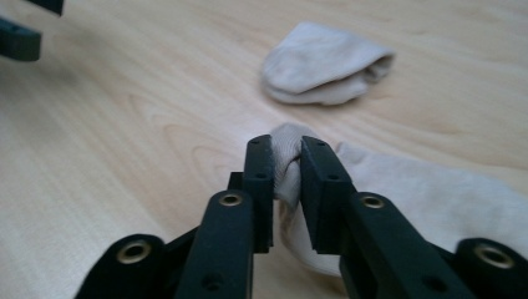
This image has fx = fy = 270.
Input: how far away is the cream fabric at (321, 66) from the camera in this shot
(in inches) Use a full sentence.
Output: The cream fabric at (321, 66) lies at roughly 7.1 in from the camera.
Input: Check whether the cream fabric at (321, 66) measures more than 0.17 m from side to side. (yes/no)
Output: no
